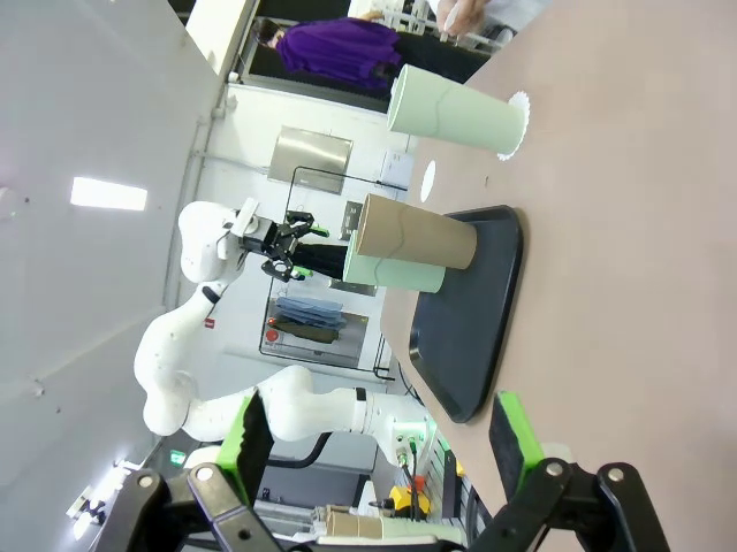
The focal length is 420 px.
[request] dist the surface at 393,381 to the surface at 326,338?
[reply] It's about 0.803 metres.
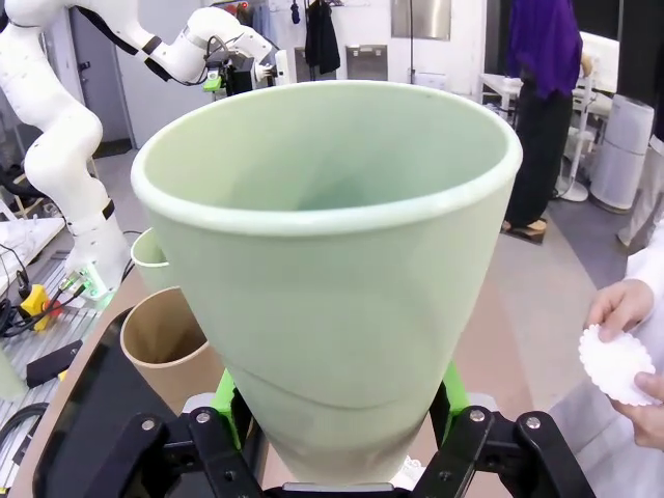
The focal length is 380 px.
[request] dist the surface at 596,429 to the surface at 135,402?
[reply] It's about 0.598 metres.
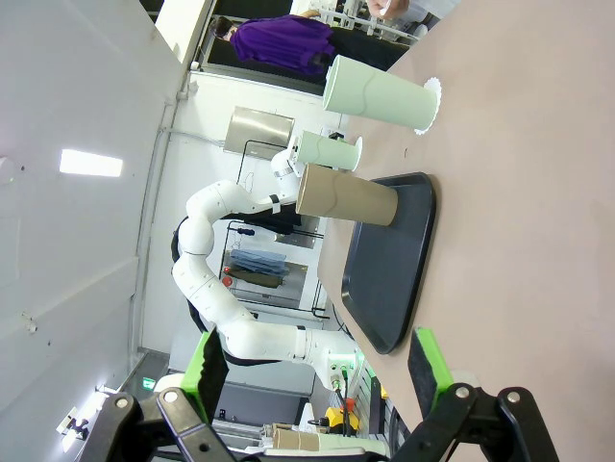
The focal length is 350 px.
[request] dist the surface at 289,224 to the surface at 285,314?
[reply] It's about 1.150 metres.
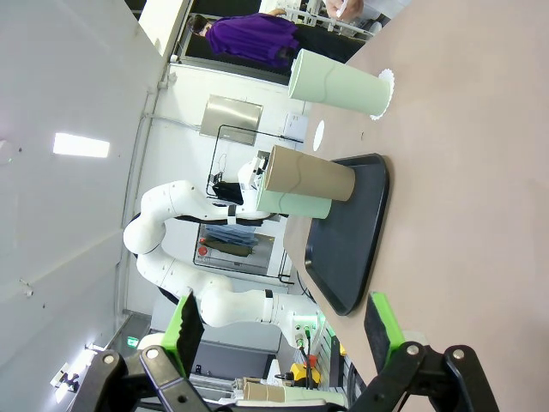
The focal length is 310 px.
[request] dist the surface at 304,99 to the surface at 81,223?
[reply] It's about 3.023 metres.
